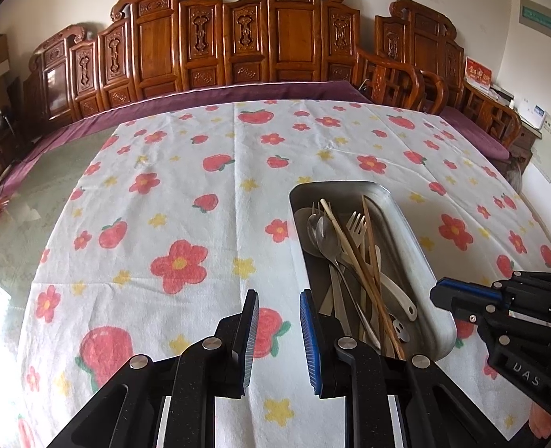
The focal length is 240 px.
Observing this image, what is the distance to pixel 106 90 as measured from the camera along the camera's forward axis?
94.9 cm

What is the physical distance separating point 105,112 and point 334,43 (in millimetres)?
1257

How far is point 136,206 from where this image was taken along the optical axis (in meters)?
0.322

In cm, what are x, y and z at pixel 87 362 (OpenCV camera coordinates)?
(-20.3, 14.4, 16.9)

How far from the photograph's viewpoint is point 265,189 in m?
0.342

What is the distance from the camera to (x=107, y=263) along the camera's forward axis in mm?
255

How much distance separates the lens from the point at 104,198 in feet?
1.107

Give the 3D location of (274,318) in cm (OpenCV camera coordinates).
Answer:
(-0.1, 9.0, 22.1)

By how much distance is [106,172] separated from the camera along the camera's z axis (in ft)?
1.266

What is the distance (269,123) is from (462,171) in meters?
0.446

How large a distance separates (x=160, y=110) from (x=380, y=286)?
3.397 feet

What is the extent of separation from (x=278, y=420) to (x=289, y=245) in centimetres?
18.6

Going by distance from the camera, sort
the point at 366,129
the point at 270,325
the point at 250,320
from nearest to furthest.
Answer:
the point at 250,320 → the point at 270,325 → the point at 366,129

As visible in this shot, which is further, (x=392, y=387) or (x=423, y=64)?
(x=423, y=64)

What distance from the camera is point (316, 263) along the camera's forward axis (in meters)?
0.255

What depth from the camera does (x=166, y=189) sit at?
1.135 ft

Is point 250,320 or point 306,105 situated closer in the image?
point 250,320
